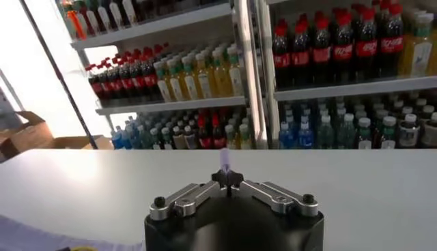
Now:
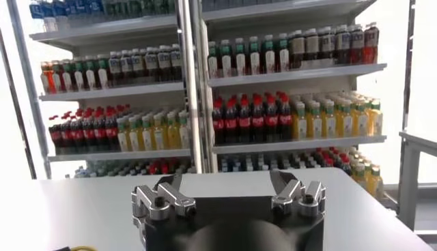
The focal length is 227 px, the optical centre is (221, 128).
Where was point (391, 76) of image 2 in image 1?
out of view
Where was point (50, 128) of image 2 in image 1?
[89, 79]
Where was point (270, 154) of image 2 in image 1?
[355, 97]
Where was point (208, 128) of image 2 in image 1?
[266, 66]
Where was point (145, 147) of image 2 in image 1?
[190, 96]
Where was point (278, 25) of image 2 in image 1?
out of view
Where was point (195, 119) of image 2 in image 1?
[249, 54]
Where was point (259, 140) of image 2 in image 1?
[343, 80]
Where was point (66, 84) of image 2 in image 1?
[93, 25]
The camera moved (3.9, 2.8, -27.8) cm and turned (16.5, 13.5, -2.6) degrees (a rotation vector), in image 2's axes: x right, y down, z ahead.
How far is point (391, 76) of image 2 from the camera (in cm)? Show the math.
Match in image 1: out of view, so can't triangulate
Depth by eye ≈ 146.1 cm
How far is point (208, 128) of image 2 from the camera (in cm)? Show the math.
Match in image 1: (266, 66)
Lens distortion: small
With the camera's turn undone = (266, 66) rotated by (-16.5, -13.5, 2.6) degrees = (212, 134)
Disparity in y = 134 - 128 = 6 px, too small to triangulate
Depth by eye ≈ 121.4 cm
